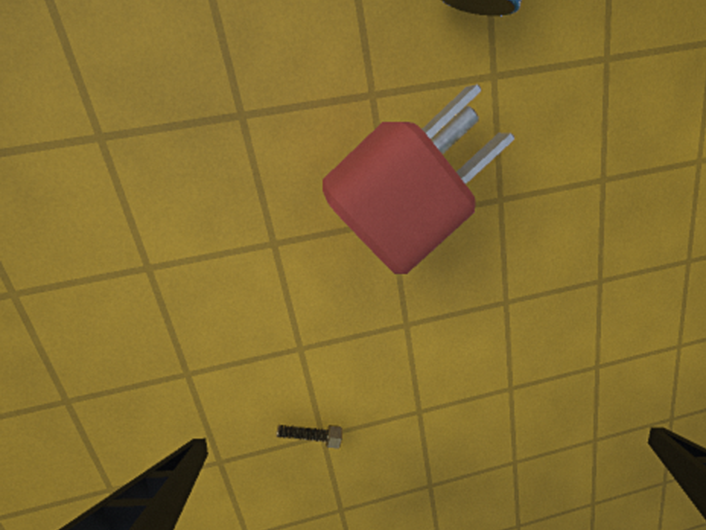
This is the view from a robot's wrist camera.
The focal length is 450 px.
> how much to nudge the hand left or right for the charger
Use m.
left by 0.005
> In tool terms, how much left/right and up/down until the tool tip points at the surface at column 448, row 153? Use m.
right by 0.008, up by 0.060
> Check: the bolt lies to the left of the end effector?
Yes.
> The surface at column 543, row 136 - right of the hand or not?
Yes.
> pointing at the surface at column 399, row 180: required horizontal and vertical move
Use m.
left by 0.007, up by 0.055
